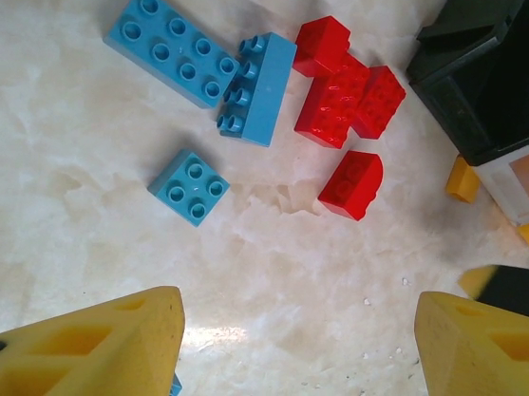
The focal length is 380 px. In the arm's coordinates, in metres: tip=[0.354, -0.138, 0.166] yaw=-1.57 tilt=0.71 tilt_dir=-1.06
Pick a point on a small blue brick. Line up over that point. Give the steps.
Small blue brick: at (189, 187)
Spot straight below the gripper: (143, 202)
Gap right in the picture ~ 0.020 m
Gap up in the picture ~ 0.009 m
Picture right, in the arm's axes = (cos(yaw), sin(yaw)) = (cos(-1.57), sin(-1.57)) = (0.001, -1.000)
Picture up, in the arm's axes = (-sin(yaw), cos(yaw)) = (1.000, 0.001)
Move = gap right * picture right + gap up * picture up = 0.020 * (0.001, -1.000) + 0.009 * (1.000, 0.001) = (0.009, -0.020) m
Goal = tip + move = (0.354, -0.138) + (0.009, -0.020) = (0.363, -0.158) m
Length of the move = sqrt(0.009**2 + (-0.020)**2) = 0.022 m
Lined up before the move (within 0.02 m)? 0.022 >= 0.02, so no
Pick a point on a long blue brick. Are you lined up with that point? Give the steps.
Long blue brick: at (171, 45)
Spot straight below the gripper: (143, 202)
Gap right in the picture ~ 0.012 m
Gap up in the picture ~ 0.086 m
Picture right, in the arm's axes = (cos(yaw), sin(yaw)) = (cos(-1.57), sin(-1.57)) = (0.001, -1.000)
Picture up, in the arm's axes = (-sin(yaw), cos(yaw)) = (1.000, 0.001)
Move = gap right * picture right + gap up * picture up = 0.012 * (0.001, -1.000) + 0.086 * (1.000, 0.001) = (0.086, -0.012) m
Goal = tip + move = (0.354, -0.138) + (0.086, -0.012) = (0.440, -0.150) m
Length of the move = sqrt(0.086**2 + (-0.012)**2) = 0.087 m
Lined up (within 0.02 m)? 0.087 >= 0.02, so no
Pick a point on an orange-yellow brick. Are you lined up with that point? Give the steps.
Orange-yellow brick: at (462, 179)
Spot straight below the gripper: (143, 202)
Gap right in the picture ~ 0.290 m
Gap up in the picture ~ -0.009 m (measured in the arm's xy plane; from this camera angle, the point appears above the landing spot)
Picture right, in the arm's axes = (cos(yaw), sin(yaw)) = (cos(-1.57), sin(-1.57)) = (0.001, -1.000)
Picture up, in the arm's axes = (-sin(yaw), cos(yaw)) = (1.000, 0.001)
Move = gap right * picture right + gap up * picture up = 0.290 * (0.001, -1.000) + (-0.009) * (1.000, 0.001) = (-0.009, -0.290) m
Goal = tip + move = (0.354, -0.138) + (-0.009, -0.290) = (0.345, -0.428) m
Length of the move = sqrt((-0.009)**2 + (-0.290)**2) = 0.290 m
Lined up (within 0.02 m)? 0.290 >= 0.02, so no
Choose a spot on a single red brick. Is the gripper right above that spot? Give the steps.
Single red brick: at (351, 185)
Spot straight below the gripper: (143, 202)
Gap right in the picture ~ 0.137 m
Gap up in the picture ~ 0.000 m
Picture right, in the arm's axes = (cos(yaw), sin(yaw)) = (cos(-1.57), sin(-1.57)) = (0.001, -1.000)
Picture up, in the arm's axes = (-sin(yaw), cos(yaw)) = (1.000, 0.001)
Move = gap right * picture right + gap up * picture up = 0.137 * (0.001, -1.000) + 0.000 * (1.000, 0.001) = (0.000, -0.137) m
Goal = tip + move = (0.354, -0.138) + (0.000, -0.137) = (0.354, -0.275) m
Length of the move = sqrt(0.000**2 + (-0.137)**2) = 0.137 m
Lined up (within 0.02 m)? 0.137 >= 0.02, so no
